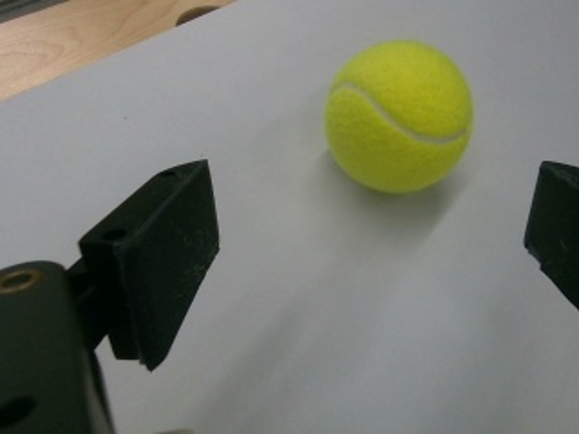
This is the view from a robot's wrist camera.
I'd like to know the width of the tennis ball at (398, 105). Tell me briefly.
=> The tennis ball at (398, 105): about 0.061 meters.
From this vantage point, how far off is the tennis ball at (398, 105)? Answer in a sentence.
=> It's about 0.148 meters away.
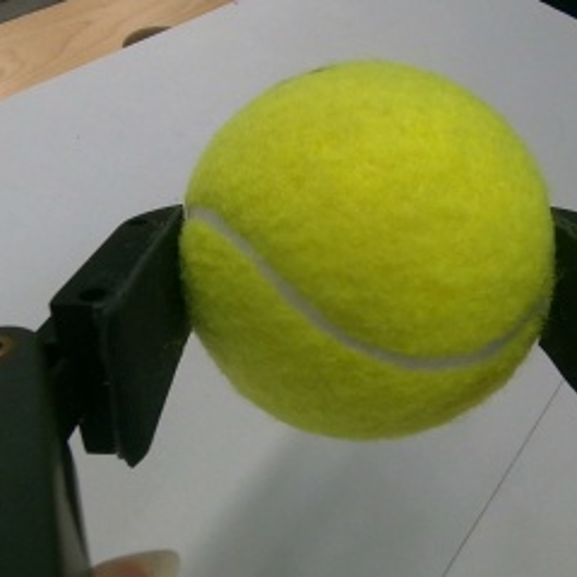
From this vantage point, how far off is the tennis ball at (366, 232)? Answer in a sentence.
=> It's about 0.078 meters away.
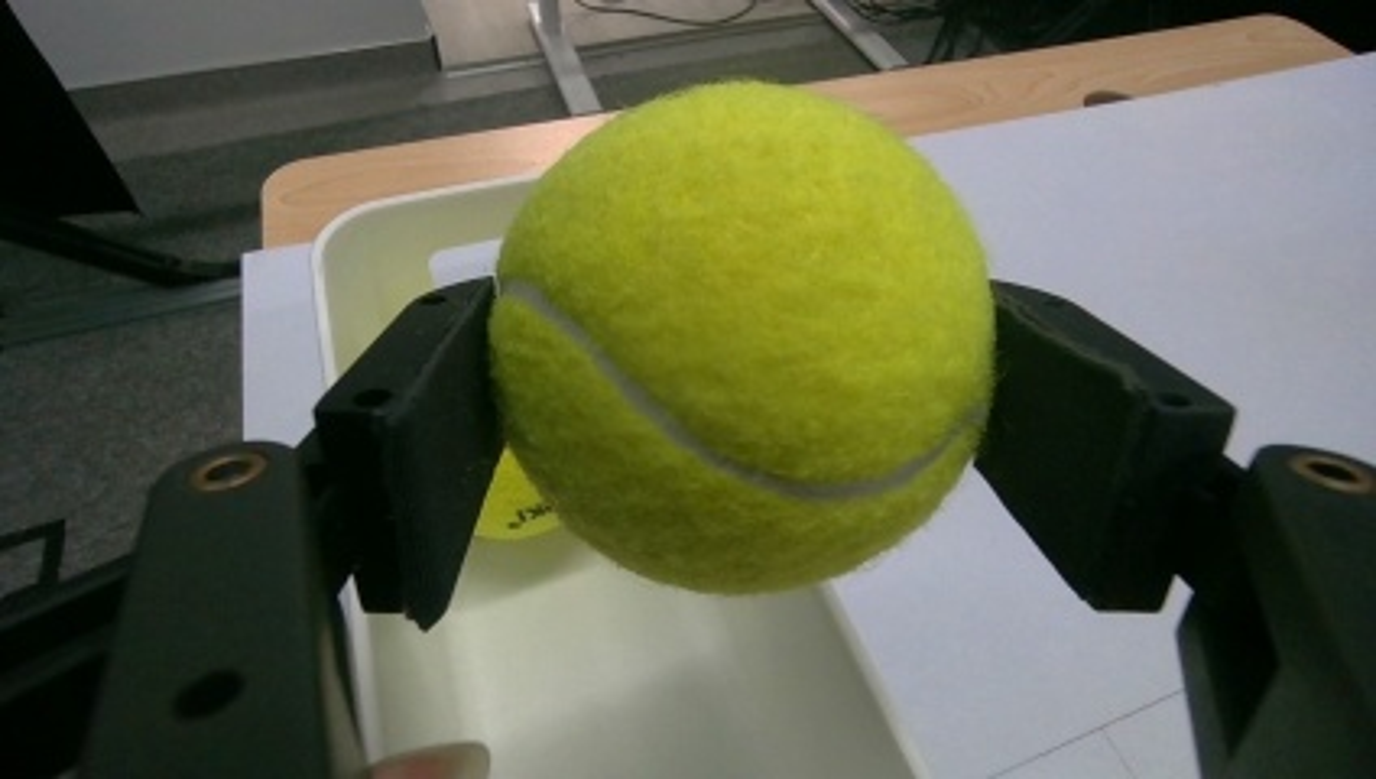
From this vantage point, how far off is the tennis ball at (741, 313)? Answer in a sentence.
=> It's about 0.079 meters away.
